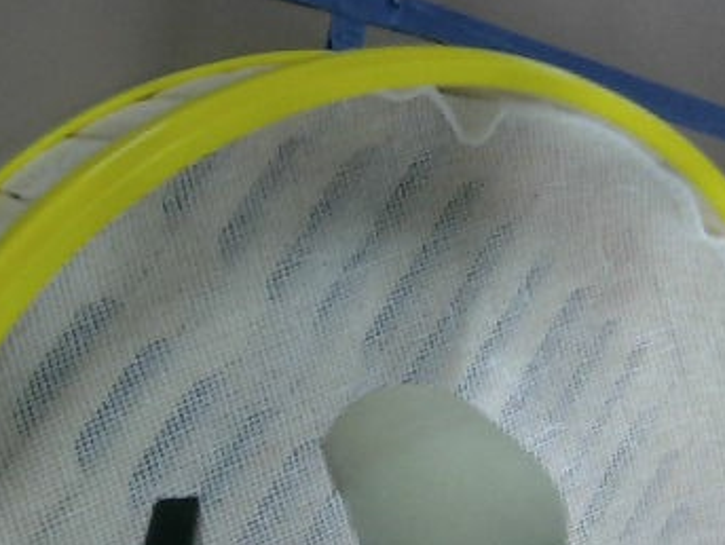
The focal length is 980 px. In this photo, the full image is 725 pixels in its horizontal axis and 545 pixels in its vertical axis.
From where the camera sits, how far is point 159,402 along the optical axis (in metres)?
0.199

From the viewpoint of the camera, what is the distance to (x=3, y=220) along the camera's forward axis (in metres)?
0.169

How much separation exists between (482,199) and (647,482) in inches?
3.49

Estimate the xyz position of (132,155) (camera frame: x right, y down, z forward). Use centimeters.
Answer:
(-3.8, -1.9, 15.6)

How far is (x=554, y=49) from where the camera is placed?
270 millimetres

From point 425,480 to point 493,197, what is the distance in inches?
3.66

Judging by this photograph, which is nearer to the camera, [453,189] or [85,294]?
[85,294]

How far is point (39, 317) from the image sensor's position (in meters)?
0.180

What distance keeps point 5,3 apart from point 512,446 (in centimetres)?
13.5

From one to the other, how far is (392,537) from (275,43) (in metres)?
0.127

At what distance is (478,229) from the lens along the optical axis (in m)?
0.228

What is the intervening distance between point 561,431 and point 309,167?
3.85 inches

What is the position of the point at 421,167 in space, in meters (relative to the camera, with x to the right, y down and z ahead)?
(0.013, -0.023, 0.215)

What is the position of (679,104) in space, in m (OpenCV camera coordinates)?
(0.093, -0.050, 0.296)

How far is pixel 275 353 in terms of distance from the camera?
21.2 centimetres

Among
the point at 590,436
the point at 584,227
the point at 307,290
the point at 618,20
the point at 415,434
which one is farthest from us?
the point at 618,20

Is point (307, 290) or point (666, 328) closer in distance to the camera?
point (307, 290)

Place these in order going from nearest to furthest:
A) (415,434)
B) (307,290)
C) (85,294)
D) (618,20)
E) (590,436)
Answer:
(415,434)
(85,294)
(307,290)
(590,436)
(618,20)

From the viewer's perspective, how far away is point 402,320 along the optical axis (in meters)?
0.227

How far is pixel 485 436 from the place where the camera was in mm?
155

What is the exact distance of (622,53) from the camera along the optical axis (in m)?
0.282
